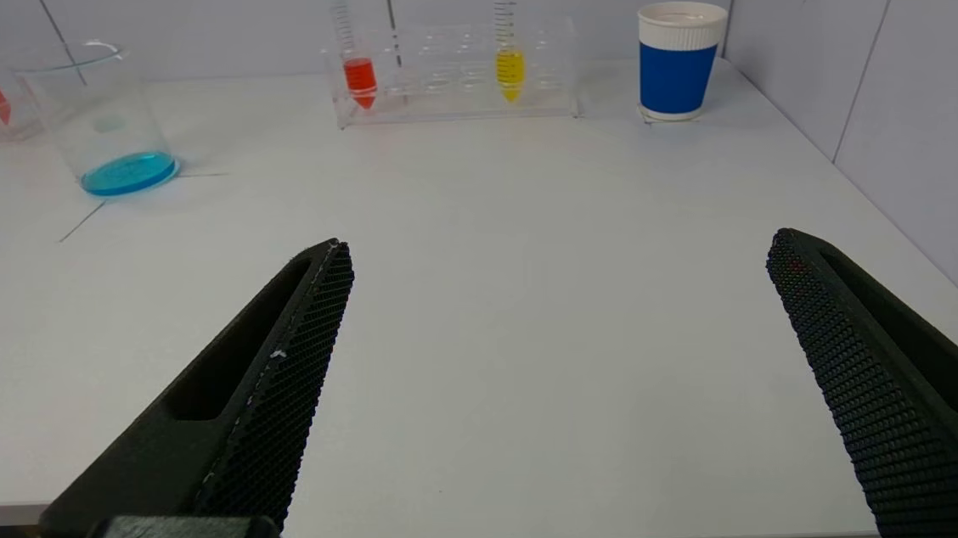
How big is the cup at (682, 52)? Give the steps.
Physical size ~ 10.9 cm
Endpoints: (682, 2), (682, 120)
Size in pixels = 120 - 2 = 118 px
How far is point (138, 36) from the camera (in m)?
0.656
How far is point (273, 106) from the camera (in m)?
0.597
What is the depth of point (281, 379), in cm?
8.9
